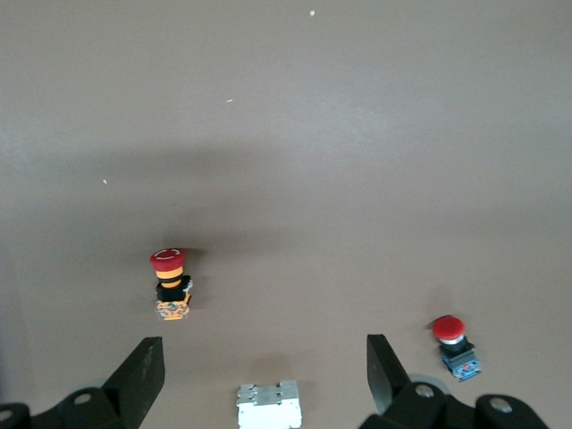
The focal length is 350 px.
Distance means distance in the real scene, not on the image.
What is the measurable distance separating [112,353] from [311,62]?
0.425m

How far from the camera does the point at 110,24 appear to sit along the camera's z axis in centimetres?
35.6

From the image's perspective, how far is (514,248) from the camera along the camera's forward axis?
43.9 cm

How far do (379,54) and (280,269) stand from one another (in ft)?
0.889

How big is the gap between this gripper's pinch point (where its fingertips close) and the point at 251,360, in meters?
0.312

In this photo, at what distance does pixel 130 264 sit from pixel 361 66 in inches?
13.80

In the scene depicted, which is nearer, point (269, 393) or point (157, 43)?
point (157, 43)

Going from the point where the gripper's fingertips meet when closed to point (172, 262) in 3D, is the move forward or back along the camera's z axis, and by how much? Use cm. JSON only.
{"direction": "forward", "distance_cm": 21.6}

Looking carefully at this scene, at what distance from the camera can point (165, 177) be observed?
391mm

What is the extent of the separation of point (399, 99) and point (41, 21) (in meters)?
0.386

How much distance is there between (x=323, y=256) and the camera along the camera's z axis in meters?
0.424

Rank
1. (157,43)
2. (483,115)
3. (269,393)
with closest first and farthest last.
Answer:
1. (157,43)
2. (483,115)
3. (269,393)

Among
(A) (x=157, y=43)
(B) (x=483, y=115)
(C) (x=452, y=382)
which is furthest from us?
(C) (x=452, y=382)

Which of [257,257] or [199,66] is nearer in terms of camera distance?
[199,66]

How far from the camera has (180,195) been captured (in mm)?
397

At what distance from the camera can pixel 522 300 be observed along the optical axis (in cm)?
45.6

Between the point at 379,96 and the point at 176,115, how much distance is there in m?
0.227

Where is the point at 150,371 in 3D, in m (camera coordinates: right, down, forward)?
(-0.054, 0.061, 0.134)

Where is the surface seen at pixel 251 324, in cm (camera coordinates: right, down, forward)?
(-4.6, 13.8, 43.6)

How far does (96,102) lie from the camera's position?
0.370m

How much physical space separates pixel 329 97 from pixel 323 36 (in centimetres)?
6.5

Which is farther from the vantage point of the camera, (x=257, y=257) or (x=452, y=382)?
(x=452, y=382)

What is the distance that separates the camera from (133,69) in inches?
14.40

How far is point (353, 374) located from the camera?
462mm

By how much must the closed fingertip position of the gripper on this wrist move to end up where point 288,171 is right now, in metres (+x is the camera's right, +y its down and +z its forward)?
(0.011, -0.111, 0.236)

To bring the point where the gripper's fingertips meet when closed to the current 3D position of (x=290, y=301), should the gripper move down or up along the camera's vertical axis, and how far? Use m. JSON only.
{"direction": "down", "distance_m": 0.048}

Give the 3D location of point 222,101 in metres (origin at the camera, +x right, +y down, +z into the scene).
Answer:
(-0.071, -0.126, 0.379)
